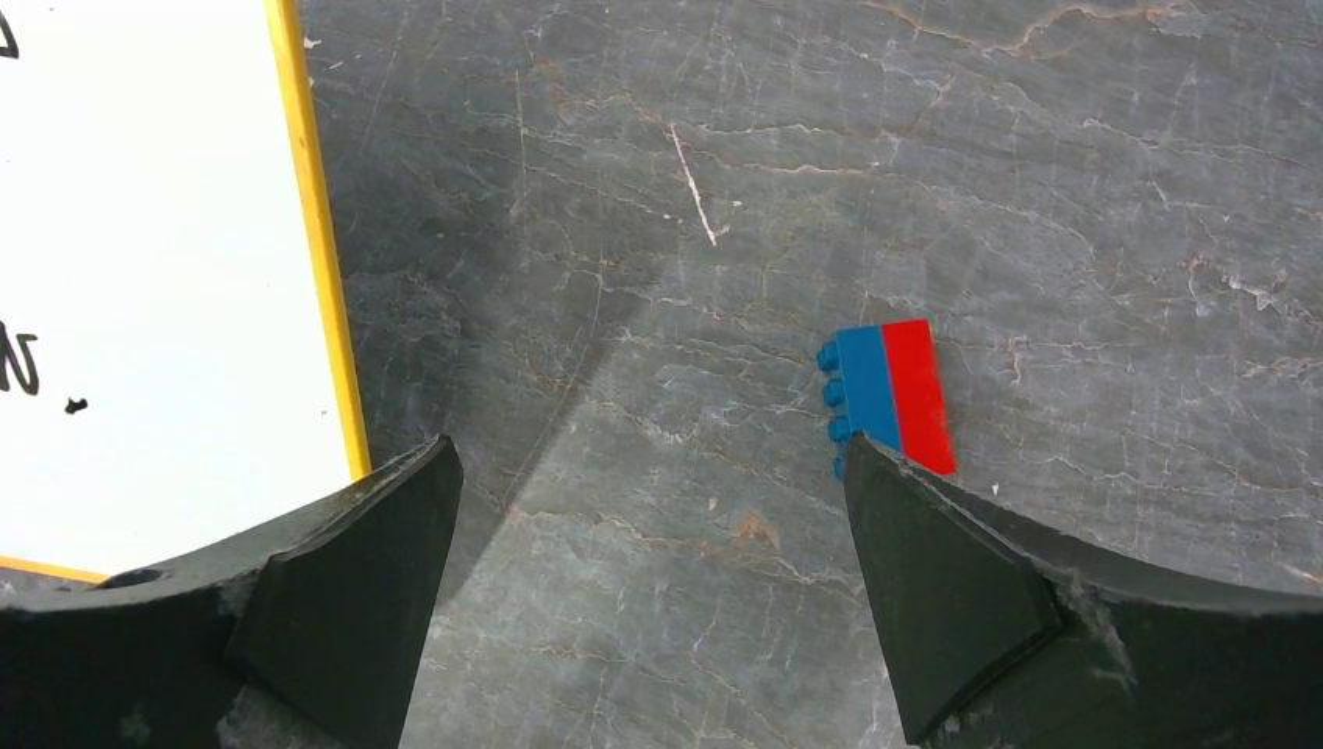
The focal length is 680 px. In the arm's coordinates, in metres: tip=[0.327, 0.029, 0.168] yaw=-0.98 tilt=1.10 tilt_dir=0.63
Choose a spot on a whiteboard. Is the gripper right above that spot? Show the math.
Whiteboard: pixel (177, 336)
Going straight down, the gripper lands at: (682, 486)
Offset right in the image ≈ -0.163 m
Offset up in the image ≈ 0.044 m
Image right, in the arm's axes = (cos(yaw), sin(yaw)) = (cos(-0.98), sin(-0.98)) = (0.557, -0.830)
Image up, in the arm's axes = (-sin(yaw), cos(yaw)) = (0.830, 0.557)
Move = offset right × image right + offset up × image up = -0.163 × (0.557, -0.830) + 0.044 × (0.830, 0.557) = (-0.054, 0.160) m
Goal = tip + move = (0.327, 0.029) + (-0.054, 0.160) = (0.273, 0.189) m
Distance to move = √((-0.054)² + 0.160²) = 0.169 m
Lined up (within 0.02 m)? 0.169 ≥ 0.02, so no
